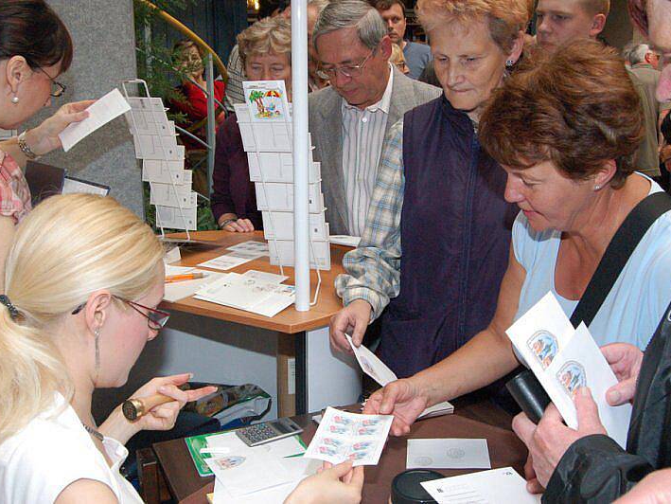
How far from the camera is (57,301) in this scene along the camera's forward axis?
1219 mm

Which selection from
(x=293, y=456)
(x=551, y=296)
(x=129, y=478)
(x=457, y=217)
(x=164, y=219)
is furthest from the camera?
(x=164, y=219)

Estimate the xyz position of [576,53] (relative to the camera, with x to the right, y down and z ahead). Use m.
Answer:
(0.48, -0.40, 1.42)

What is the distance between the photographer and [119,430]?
1.56 m

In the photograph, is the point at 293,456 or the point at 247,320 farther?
the point at 247,320

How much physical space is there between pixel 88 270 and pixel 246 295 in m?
1.15

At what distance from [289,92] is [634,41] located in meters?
4.73

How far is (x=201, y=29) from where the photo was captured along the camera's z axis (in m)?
9.10

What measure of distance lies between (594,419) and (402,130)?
1.28 m

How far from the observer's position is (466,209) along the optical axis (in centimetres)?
204

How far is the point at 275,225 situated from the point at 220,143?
110cm

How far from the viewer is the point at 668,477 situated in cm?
79

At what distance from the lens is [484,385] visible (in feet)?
5.89

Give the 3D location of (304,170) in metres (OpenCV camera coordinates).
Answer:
(-0.09, -0.24, 2.07)

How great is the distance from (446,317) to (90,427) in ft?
3.58

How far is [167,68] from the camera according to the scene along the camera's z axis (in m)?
3.93

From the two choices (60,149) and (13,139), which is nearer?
(13,139)

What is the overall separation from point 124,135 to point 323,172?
110 centimetres

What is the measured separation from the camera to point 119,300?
131 cm

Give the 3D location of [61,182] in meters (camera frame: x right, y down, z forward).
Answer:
(-0.97, -0.25, 2.46)

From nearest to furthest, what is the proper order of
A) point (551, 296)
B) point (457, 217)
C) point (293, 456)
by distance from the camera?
point (551, 296) < point (293, 456) < point (457, 217)

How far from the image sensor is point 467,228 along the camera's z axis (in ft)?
6.69
